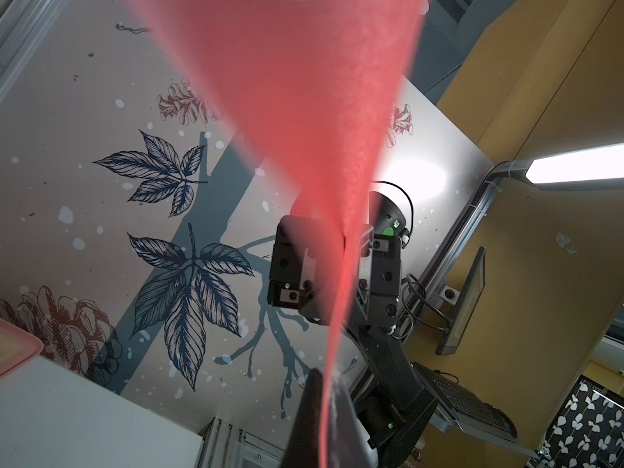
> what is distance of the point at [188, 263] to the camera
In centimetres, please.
~62.6 centimetres
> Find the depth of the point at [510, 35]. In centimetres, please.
~111.8 centimetres
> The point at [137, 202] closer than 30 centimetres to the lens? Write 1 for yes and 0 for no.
0
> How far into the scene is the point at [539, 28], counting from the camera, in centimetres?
~92.5 centimetres
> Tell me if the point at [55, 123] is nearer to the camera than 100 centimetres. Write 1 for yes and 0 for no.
1
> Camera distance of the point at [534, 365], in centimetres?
~85.2 centimetres
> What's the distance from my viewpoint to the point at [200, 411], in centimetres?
~67.0 centimetres
